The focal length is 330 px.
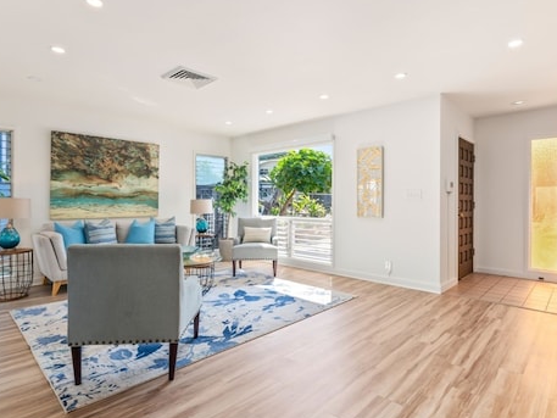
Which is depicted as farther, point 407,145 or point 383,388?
point 407,145

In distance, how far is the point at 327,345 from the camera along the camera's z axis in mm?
2684

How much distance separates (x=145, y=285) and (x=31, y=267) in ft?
11.0

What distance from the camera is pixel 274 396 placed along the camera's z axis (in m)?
2.01

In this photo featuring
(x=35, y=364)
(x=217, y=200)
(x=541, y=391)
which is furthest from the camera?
(x=217, y=200)

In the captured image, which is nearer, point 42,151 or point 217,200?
point 42,151

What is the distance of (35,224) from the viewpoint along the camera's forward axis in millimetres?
4688

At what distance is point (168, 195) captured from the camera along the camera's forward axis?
604cm

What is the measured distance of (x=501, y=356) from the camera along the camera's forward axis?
243 cm

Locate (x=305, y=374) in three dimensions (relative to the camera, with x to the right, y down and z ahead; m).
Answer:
(0.19, 1.13, 2.25)

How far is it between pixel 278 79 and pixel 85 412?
327cm

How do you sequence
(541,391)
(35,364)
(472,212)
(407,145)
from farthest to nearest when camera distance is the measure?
(472,212) > (407,145) > (35,364) > (541,391)

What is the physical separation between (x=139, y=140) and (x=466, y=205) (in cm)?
538

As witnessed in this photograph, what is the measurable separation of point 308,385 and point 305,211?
13.7ft

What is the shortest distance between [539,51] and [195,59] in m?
3.11

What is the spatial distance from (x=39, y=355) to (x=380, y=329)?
2.76m

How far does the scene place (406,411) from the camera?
183cm

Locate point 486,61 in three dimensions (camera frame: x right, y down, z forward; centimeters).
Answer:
(199, -140, 303)

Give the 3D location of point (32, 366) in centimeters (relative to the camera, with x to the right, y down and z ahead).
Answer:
(-174, 112, 244)

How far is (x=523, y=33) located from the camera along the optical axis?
2.50 m

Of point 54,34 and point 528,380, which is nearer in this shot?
point 528,380

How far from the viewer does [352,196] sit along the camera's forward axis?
5.01m

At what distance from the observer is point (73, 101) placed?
15.2ft
